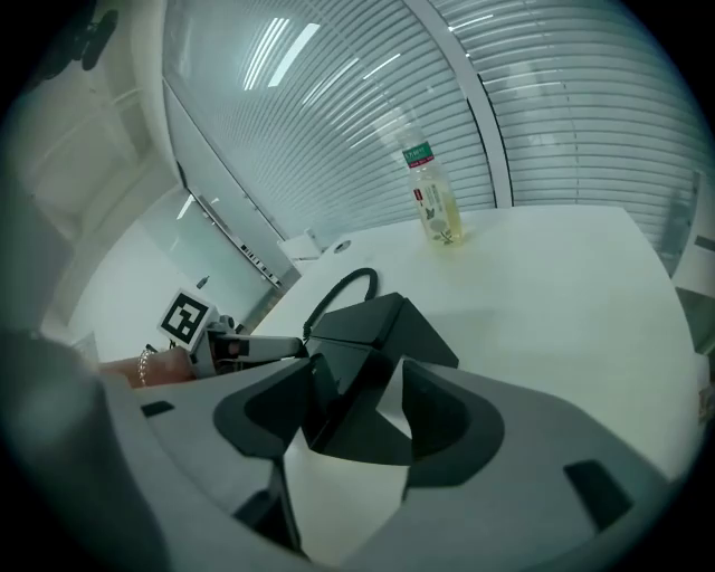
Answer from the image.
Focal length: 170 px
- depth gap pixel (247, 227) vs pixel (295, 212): 45.1 cm.
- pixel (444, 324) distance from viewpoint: 18.8 cm.
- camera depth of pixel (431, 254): 28.9 cm.
